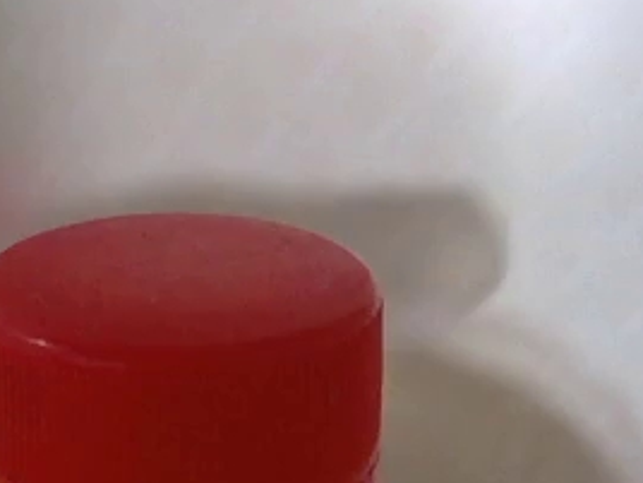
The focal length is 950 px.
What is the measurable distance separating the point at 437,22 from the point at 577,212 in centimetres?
13.5

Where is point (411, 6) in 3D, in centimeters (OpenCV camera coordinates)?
(4.4, -11.7, 47.5)

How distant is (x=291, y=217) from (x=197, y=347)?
0.47 m

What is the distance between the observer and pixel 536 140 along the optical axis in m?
0.51

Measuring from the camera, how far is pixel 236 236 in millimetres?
95

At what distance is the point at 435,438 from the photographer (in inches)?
18.12

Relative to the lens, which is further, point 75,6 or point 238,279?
point 75,6

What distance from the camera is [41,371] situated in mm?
70

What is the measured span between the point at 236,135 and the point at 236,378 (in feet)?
1.47

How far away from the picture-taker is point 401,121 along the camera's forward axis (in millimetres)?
509

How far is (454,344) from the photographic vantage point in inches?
17.27

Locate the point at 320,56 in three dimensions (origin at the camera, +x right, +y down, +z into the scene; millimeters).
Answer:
(-1, -96, 490)

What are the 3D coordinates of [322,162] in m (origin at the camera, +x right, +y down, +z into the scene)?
(0.000, -0.044, 0.523)

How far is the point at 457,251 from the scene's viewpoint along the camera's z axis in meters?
0.55

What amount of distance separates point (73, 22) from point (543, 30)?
23.9 centimetres

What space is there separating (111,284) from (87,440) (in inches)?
0.60

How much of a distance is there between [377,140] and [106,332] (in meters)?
0.45

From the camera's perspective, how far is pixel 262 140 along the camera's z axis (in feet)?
1.69

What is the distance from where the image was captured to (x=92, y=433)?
7.0 cm
